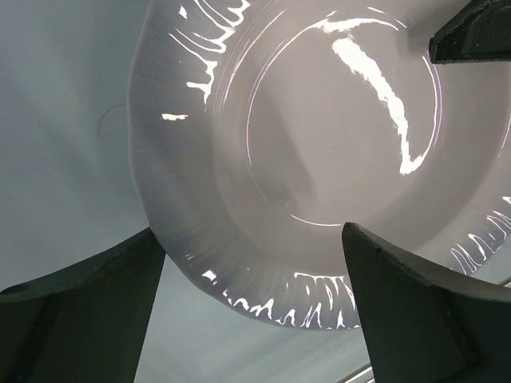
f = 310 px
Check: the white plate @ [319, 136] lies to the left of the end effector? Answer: no
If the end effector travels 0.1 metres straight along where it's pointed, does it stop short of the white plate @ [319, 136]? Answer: no
